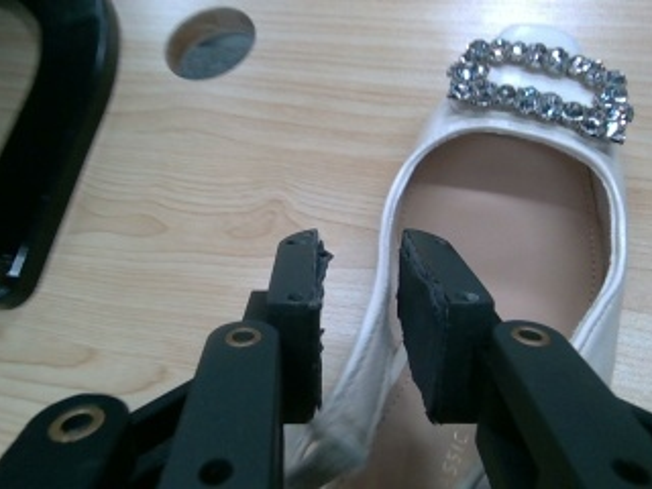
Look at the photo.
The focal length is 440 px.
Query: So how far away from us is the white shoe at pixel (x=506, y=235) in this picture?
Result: Depth: 156 mm.
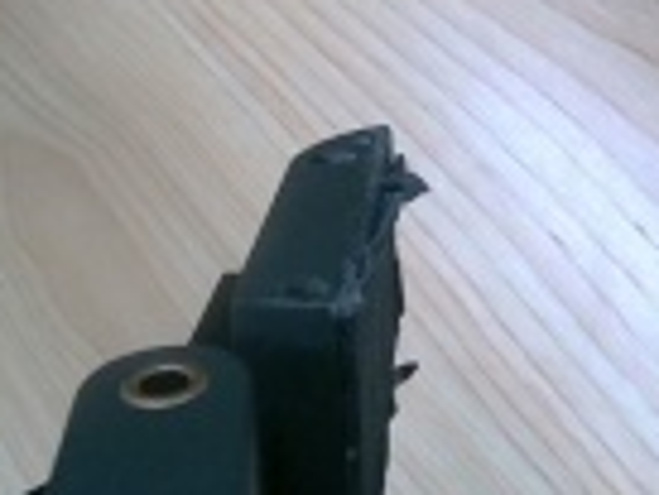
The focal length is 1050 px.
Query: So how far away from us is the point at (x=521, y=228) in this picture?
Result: Depth: 224 mm.
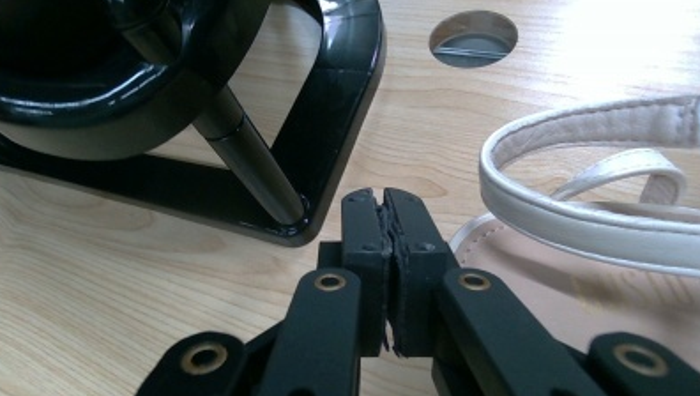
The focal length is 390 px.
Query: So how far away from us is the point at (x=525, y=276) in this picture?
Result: Depth: 148 mm.
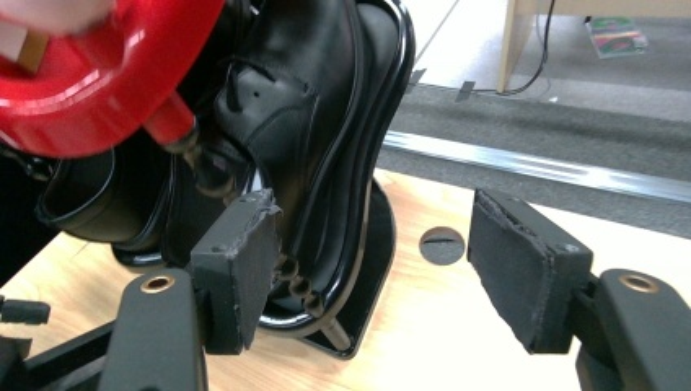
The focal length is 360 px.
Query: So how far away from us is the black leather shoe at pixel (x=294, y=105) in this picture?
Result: Depth: 242 mm.
